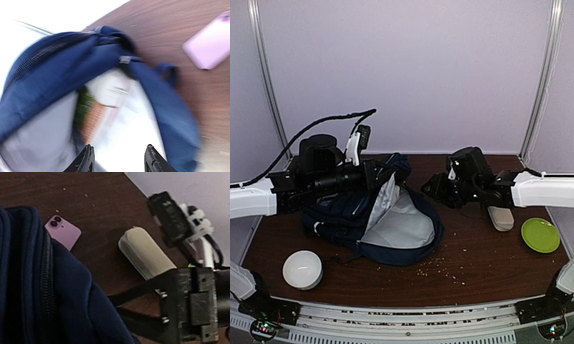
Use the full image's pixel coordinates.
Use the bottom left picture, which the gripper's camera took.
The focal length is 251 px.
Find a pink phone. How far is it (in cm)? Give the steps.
Pixel: (63, 231)
Opposite edges: (48, 220), (76, 241)
Apparent size = √((76 − 48)² + (241 − 220)²) = 35 px
Actual size ≈ 7.2 cm
Depth = focal length × actual size ÷ apparent size = 251 × 7.2 ÷ 35 = 51.6 cm
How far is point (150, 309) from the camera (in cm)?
48.0
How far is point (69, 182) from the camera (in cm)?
62.7
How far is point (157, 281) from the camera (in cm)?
19.3
